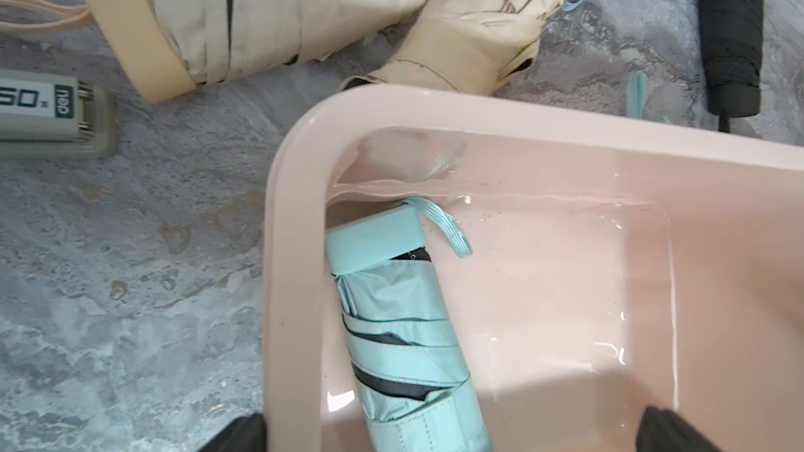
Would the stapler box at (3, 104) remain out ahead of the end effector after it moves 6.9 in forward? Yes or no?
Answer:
No
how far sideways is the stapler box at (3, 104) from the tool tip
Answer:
Left by 17.5 cm
